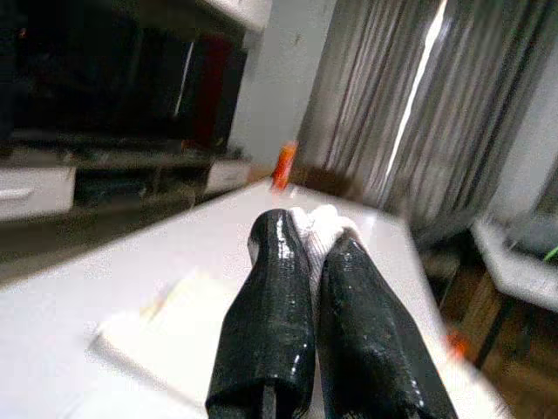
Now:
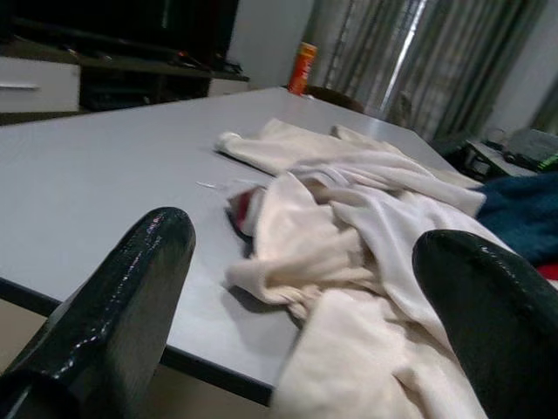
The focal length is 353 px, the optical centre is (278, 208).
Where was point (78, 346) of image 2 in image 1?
on the gripper
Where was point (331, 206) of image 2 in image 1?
out of view
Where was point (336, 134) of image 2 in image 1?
hidden
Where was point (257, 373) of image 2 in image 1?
out of view
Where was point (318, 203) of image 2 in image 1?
out of view
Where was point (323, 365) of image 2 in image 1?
out of view
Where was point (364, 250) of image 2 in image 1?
out of view
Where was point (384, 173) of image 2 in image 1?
out of view
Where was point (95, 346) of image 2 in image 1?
out of view
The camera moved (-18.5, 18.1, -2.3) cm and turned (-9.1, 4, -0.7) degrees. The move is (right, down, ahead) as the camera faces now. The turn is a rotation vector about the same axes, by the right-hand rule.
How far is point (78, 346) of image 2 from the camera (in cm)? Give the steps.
Match in image 1: it moves with the camera, so can't triangulate
Depth ≈ 5.4 cm
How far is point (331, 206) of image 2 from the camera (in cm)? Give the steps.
Match in image 1: out of view, so can't triangulate
Depth ≈ 29.4 cm
